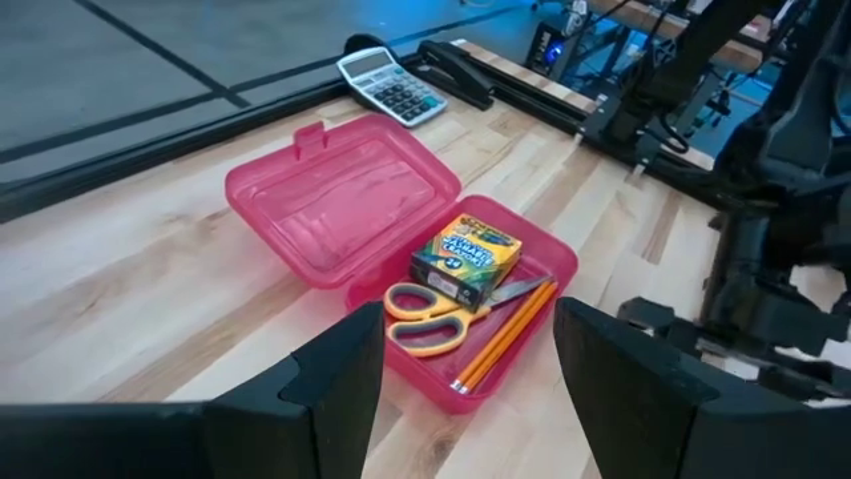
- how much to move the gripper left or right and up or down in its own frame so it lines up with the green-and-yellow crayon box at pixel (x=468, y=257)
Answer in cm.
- You'd move 2.5 centimeters to the right and 9.2 centimeters down.
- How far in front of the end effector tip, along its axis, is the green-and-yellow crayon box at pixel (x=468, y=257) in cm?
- Close to 27.4 centimeters.
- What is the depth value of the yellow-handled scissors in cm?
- That's 38.4 centimeters.
